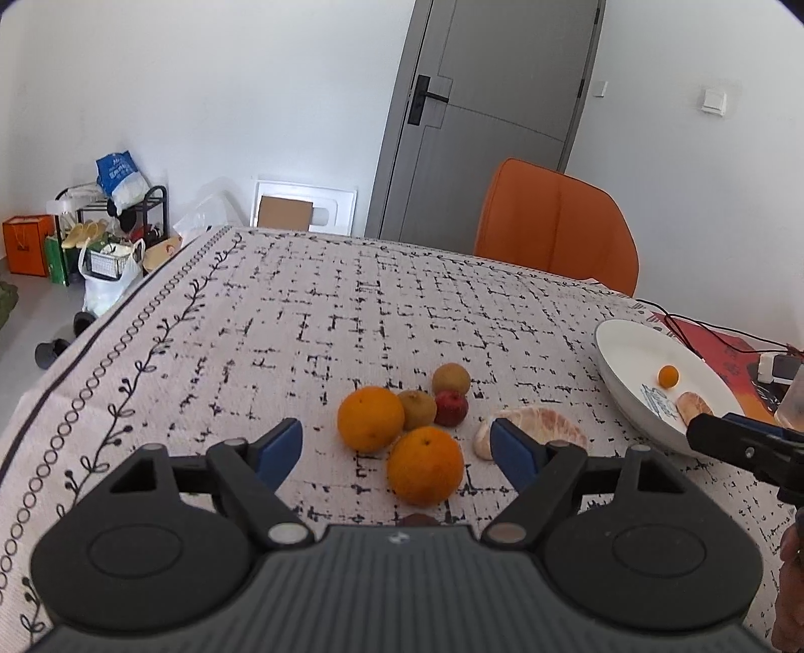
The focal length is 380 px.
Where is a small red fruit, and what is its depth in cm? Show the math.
Location: (453, 407)
Edges: (450, 426), (452, 390)
Apparent size = √((452 - 450)² + (426 - 390)²) = 36 px
Physical size ≈ 2.4 cm
Distance from the camera = focal length × physical size / apparent size = 380 × 2.4 / 36 = 25.3 cm
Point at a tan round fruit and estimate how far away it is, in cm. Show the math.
Location: (450, 377)
Edges: (432, 378), (471, 379)
Apparent size = √((471 - 432)² + (379 - 378)²) = 39 px
Physical size ≈ 2.8 cm
Distance from the camera = focal length × physical size / apparent size = 380 × 2.8 / 39 = 27.3 cm
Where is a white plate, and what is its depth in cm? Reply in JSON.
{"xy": [632, 352], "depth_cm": 35.9}
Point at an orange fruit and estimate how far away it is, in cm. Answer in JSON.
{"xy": [425, 463], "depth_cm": 17.7}
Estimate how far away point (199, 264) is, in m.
0.353
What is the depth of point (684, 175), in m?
0.874
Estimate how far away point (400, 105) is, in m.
1.393
